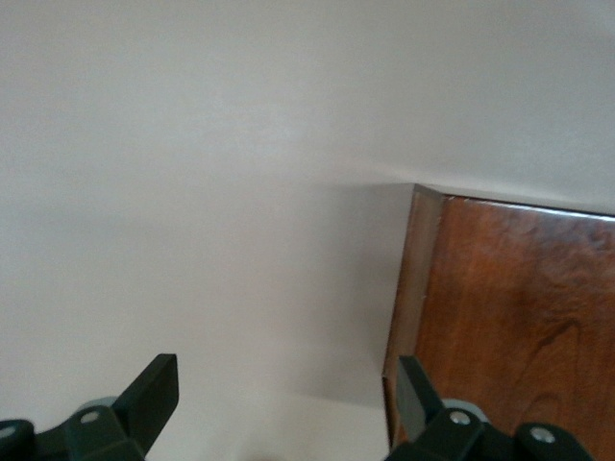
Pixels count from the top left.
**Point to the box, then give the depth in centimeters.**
<508, 317>, 39.9 cm

